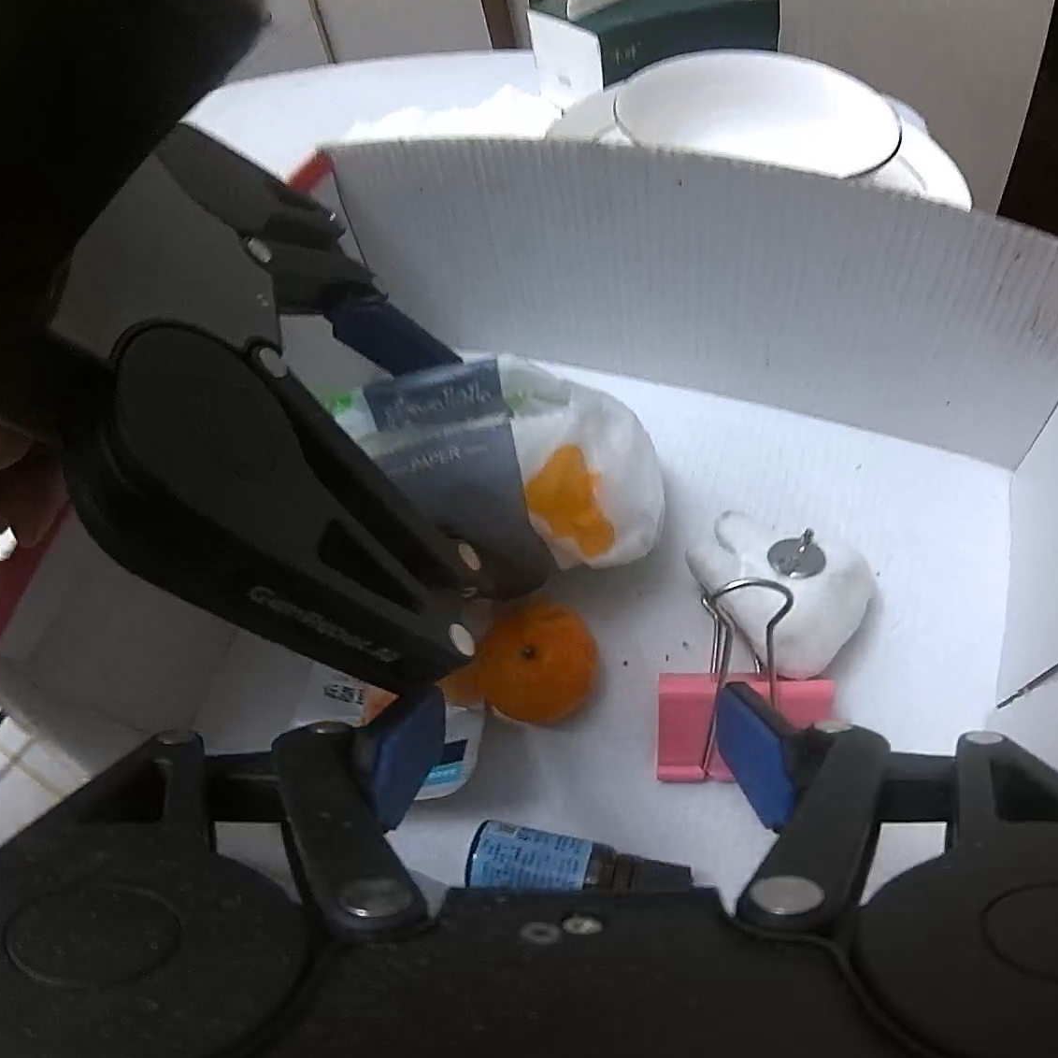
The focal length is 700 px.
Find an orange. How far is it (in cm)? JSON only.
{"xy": [539, 656], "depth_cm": 19.6}
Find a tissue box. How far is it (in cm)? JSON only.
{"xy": [586, 53], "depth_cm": 33.4}
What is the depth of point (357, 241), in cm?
25.1
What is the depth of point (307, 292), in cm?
16.3
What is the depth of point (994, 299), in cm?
18.0
